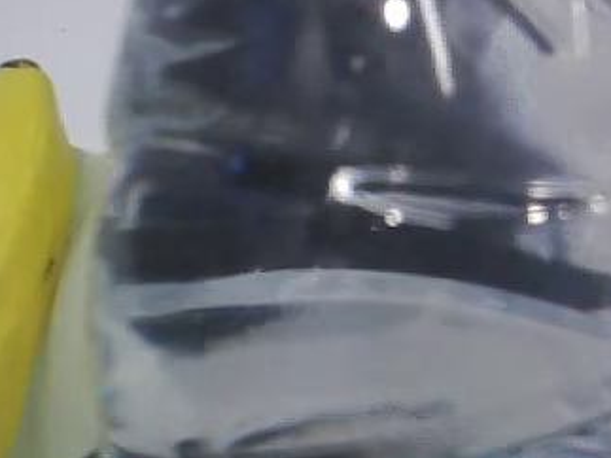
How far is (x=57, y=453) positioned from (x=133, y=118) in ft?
0.528

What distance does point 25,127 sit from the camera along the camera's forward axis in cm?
20.2

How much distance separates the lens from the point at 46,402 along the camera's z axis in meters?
0.197

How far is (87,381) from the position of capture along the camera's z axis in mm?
199

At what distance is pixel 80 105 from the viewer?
0.361m

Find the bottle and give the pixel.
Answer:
(428,243)

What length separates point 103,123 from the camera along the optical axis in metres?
0.347

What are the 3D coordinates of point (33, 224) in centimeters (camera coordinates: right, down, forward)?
(-5.4, -0.1, 19.4)

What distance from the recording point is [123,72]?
1.219ft

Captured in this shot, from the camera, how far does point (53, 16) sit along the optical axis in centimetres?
43.2

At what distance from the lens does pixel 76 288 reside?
0.207 m

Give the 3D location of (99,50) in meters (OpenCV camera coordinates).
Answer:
(-0.085, -0.075, 0.399)
